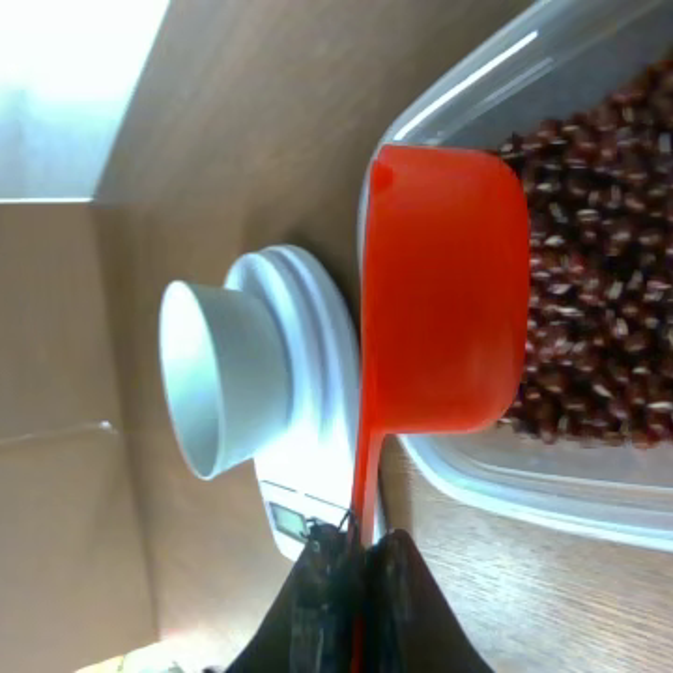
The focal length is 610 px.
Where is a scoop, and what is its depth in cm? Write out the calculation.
Position in the image: (445, 281)
Edge pixels: (361, 342), (522, 350)
Apparent span = √((522 − 361)² + (350 − 342)²) = 161 px
Real span ≈ 2.7 cm
Distance = focal length × real span / apparent span = 610 × 2.7 / 161 = 10.2 cm
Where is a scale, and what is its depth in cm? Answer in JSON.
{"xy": [305, 464], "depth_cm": 38.3}
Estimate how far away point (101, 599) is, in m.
1.06
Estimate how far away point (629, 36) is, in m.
0.13
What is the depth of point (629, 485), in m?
0.14
